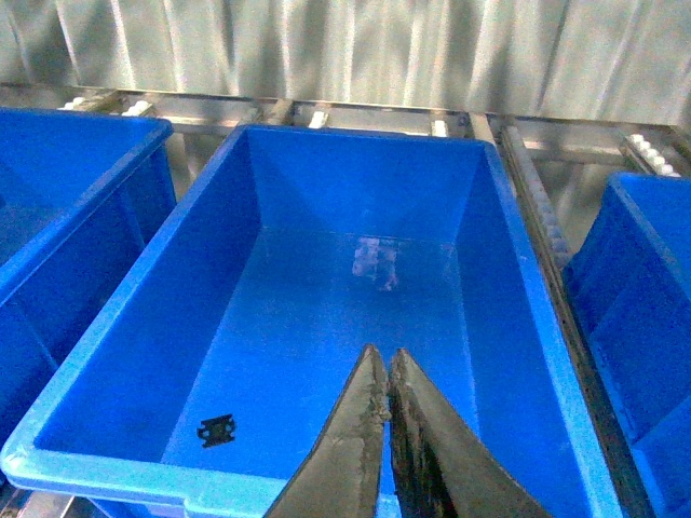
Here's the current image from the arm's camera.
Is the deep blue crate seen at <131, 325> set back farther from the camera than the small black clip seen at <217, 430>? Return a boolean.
false
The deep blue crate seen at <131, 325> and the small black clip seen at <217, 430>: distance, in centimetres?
14.8 cm
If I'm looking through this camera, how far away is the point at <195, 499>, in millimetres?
220 mm
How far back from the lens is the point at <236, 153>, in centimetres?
60.1 cm
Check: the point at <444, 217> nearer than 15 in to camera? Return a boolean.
false
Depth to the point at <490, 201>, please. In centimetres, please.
54.7 cm
